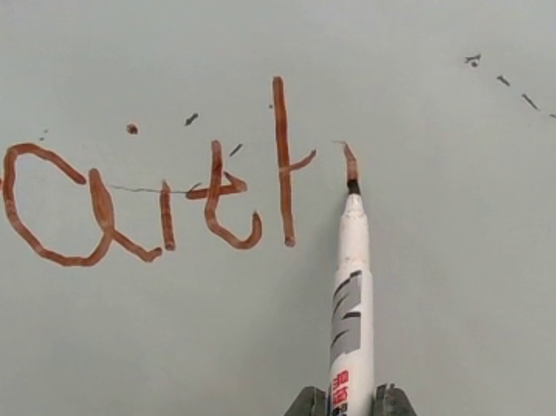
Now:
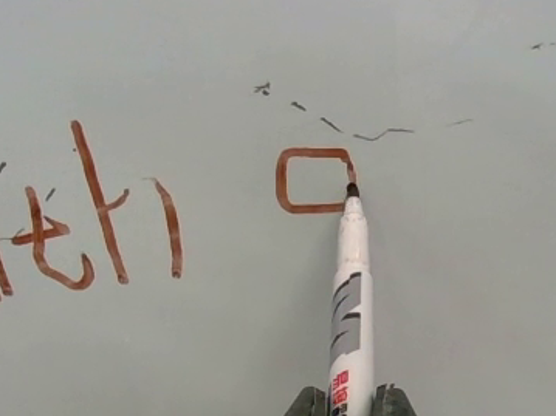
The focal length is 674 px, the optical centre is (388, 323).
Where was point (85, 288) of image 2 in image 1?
[250, 248]
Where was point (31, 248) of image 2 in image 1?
[204, 203]
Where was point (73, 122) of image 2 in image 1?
[275, 78]
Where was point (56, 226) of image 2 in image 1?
[234, 183]
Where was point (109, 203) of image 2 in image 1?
[293, 163]
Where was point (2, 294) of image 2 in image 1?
[164, 248]
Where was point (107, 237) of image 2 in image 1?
[283, 197]
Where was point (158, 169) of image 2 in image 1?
[351, 133]
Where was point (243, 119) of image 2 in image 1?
[447, 90]
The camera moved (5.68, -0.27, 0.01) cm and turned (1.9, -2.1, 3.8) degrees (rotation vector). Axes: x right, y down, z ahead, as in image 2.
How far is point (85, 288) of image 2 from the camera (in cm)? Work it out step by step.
In image 1: (250, 248)
Lens distortion: small
Corrected for the turn = (250, 248) rotated by (-1.9, 2.1, -3.8) degrees = (272, 279)
Disparity in x = 272 − 85 = 187 px
Pixels from centre = 272 − 388 = -116 px
Depth = (focal length × move right − pixels from centre × move ahead) / disparity = (674 × 5.68 − (-116) × 0.01) / 187 = (3828.32 − (-1.16)) / 187 = 3829.48 / 187 = 20.5 cm
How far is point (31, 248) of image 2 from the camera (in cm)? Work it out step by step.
In image 1: (204, 203)
Lens distortion: small
Corrected for the turn = (204, 203) rotated by (-1.9, 2.1, -3.8) degrees = (224, 238)
Disparity in x = 224 − 31 = 193 px
Pixels from centre = 224 − 388 = -164 px
Depth = (focal length × move right − pixels from centre × move ahead) / disparity = (674 × 5.68 − (-164) × 0.01) / 193 = (3828.32 − (-1.64)) / 193 = 3829.96 / 193 = 19.8 cm
